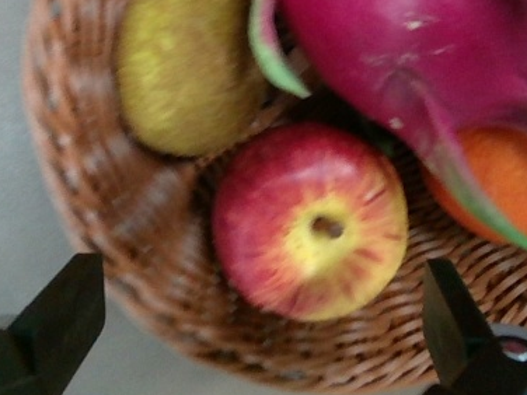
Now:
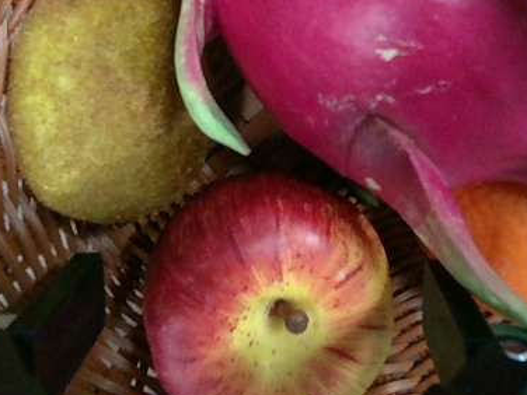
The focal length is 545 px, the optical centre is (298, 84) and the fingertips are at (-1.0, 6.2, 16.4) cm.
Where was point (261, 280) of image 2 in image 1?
[308, 197]
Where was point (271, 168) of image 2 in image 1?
[312, 119]
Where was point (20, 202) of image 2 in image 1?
[119, 137]
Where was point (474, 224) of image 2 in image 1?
[470, 163]
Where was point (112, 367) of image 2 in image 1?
[188, 264]
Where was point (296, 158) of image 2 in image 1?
[332, 111]
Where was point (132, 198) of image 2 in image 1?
[209, 135]
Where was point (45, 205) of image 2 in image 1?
[141, 139]
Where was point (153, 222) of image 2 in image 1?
[219, 157]
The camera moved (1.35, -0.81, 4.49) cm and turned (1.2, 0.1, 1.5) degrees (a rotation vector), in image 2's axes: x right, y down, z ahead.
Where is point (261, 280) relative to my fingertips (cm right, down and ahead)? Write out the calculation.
Same point in image 1: (308, 197)
Lens distortion: small
With the camera's turn undone = (308, 197) rotated by (-1.2, -0.1, -1.5) degrees = (310, 209)
Parallax in y = 209 - 280 = -71 px
Pixels from centre = 209 - 84 = 125 px
Depth = (focal length · move down - pixels from centre · move ahead) / parallax = (545 · (-0.81) - 125 · 4.49) / (-71) = (-441.45 - 561.25) / (-71) = -1002.7 / (-71) = 14.1 cm
Right of the camera = (x - centre x) · depth / focal length = (261 - 298) · 14.1 / 545 = -1.0 cm
Down from the camera = (y - centre y) · depth / focal length = (280 - 84) · 14.1 / 545 = 5.1 cm
Offset = (right, down, depth) - fingertips = (-1.0, 5.1, 14.1) - (-1.0, 6.2, 16.4) = (0.0, -1.1, -2.3) cm
If I closed now, would that point be between the fingertips? maybe
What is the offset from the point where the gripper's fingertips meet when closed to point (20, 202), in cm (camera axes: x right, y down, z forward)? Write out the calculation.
Same point in image 1: (119, 137)
Lens distortion: small
With the camera's turn undone = (119, 137) rotated by (-1.2, -0.1, -1.5) degrees = (119, 153)
Parallax in x = 119 - 20 = 99 px
Pixels from centre = 119 - 298 = -179 px
Depth = (focal length · move right - pixels from centre · move ahead) / parallax = (545 · 1.35 - (-179) · 4.49) / 99 = (735.75 - (-803.71)) / 99 = 1539.46 / 99 = 15.6 cm
Right of the camera = (x - centre x) · depth / focal length = (20 - 298) · 15.6 / 545 = -8.0 cm
Down from the camera = (y - centre y) · depth / focal length = (202 - 84) · 15.6 / 545 = 3.4 cm
Offset = (right, down, depth) - fingertips = (-8.0, 3.4, 15.6) - (-1.0, 6.2, 16.4) = (-7.0, -2.8, -0.8) cm
If I closed now, would that point be between the fingertips? no
